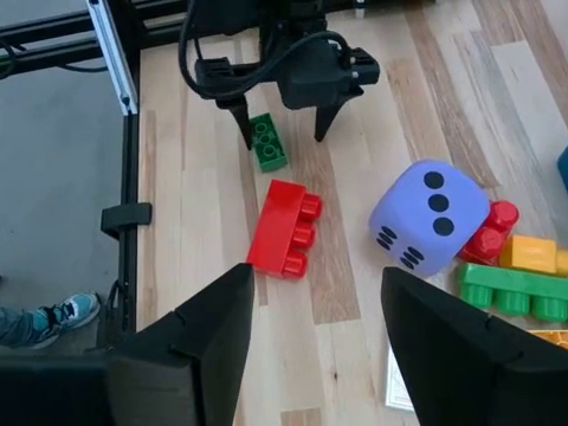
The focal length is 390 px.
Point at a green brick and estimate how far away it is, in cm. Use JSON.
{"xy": [266, 142], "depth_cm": 43.4}
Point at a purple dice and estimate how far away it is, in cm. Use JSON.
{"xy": [430, 213], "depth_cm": 32.5}
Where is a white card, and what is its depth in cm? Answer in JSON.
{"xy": [398, 398], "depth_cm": 33.3}
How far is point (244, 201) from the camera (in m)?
0.44
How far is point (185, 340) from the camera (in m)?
0.06
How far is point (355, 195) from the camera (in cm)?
42.3
